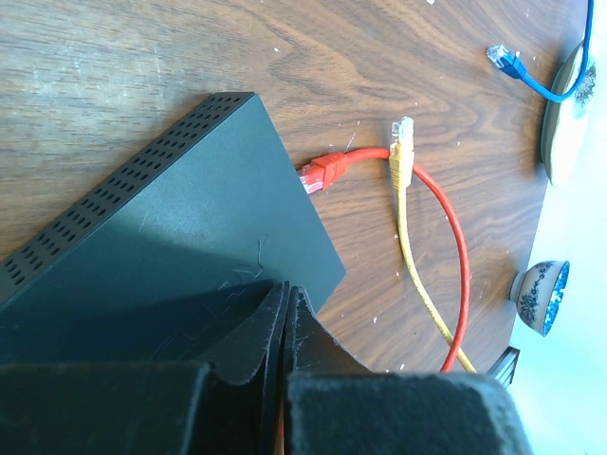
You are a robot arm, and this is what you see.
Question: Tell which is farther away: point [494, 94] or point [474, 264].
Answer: The farther one is point [474, 264].

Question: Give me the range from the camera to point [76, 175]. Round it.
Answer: It's roughly 11 centimetres from the lens.

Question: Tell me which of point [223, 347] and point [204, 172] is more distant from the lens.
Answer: Point [204, 172] is farther.

